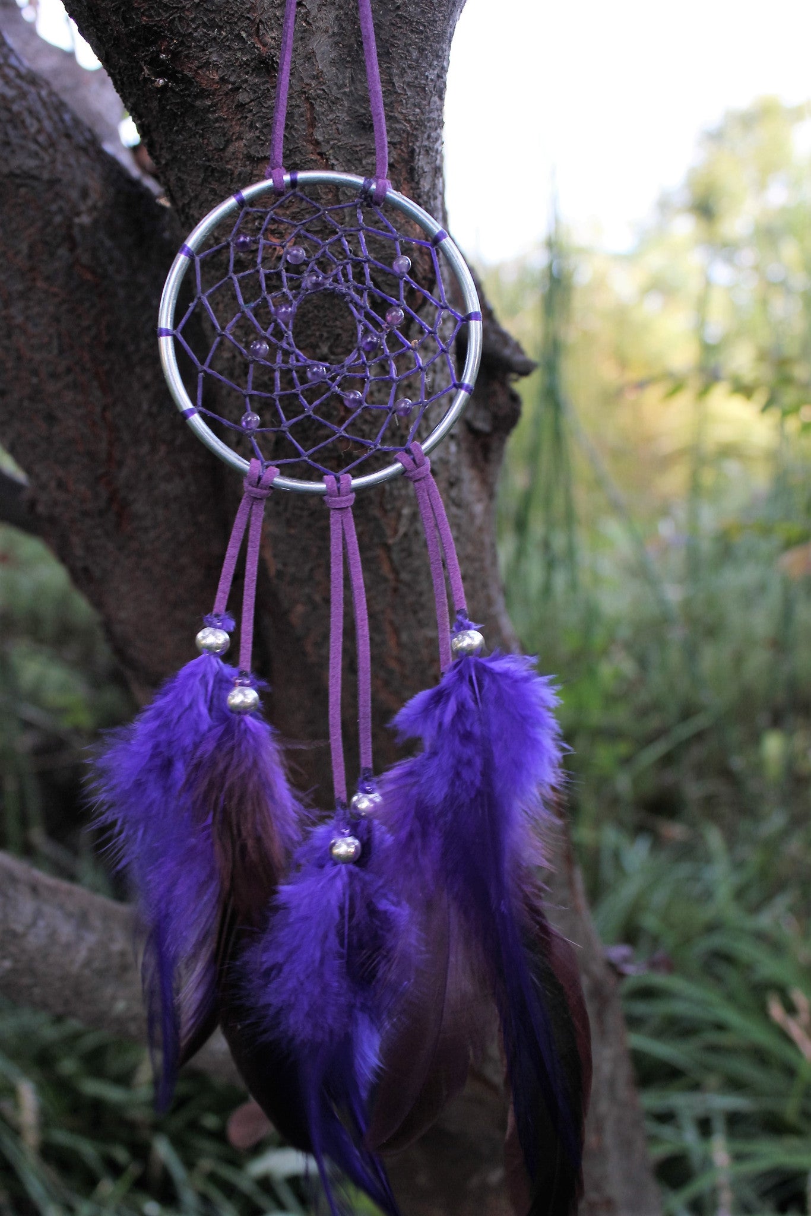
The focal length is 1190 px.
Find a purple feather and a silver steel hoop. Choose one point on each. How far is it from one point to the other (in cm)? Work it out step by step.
Purple feather: pixel (488, 850), depth ≈ 26.5 cm
Silver steel hoop: pixel (197, 243), depth ≈ 28.4 cm
Difference across the image ≈ 15.6 cm
Depth difference = 28.4 - 26.5 = 1.9 cm
Distance = sqrt(difference across the image^2 + depth difference^2) = sqrt(15.6^2 + 1.9^2) = 15.7 cm
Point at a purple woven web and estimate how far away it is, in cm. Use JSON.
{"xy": [336, 323], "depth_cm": 29.2}
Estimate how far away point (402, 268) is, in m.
0.287
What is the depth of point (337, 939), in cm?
27.5
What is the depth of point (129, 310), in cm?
33.7
